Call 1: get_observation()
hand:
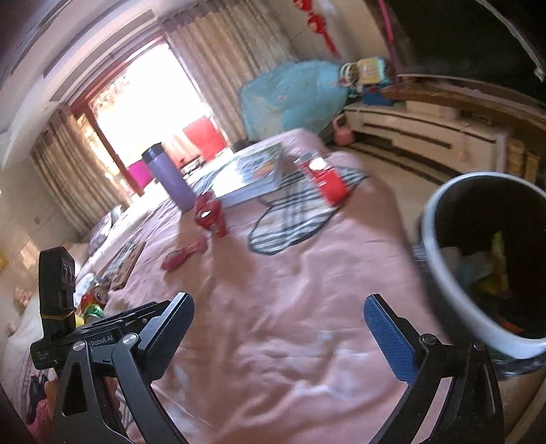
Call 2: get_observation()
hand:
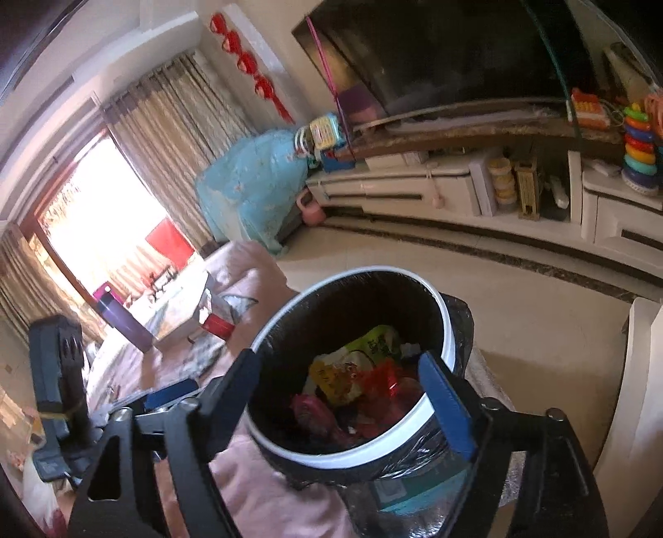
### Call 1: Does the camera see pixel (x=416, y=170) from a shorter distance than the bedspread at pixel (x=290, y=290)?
no

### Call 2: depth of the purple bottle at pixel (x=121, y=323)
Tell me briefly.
Maybe 48.4 cm.

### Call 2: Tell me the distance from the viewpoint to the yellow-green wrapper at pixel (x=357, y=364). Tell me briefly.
About 24.8 cm from the camera.

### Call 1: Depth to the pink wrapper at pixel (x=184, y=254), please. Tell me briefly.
Looks like 33.8 cm.

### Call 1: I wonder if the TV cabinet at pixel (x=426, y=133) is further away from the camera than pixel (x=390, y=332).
yes

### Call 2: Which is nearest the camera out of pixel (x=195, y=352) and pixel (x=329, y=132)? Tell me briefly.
Should be pixel (x=195, y=352).

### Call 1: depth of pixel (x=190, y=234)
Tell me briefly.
The depth is 39.5 cm.

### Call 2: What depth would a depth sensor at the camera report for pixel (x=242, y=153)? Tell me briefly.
About 171.3 cm from the camera.

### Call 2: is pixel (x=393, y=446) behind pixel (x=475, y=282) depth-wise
no

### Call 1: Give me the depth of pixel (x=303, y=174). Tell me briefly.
The depth is 36.4 cm.

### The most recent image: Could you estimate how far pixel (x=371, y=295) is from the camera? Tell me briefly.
Somewhere near 28.8 cm.

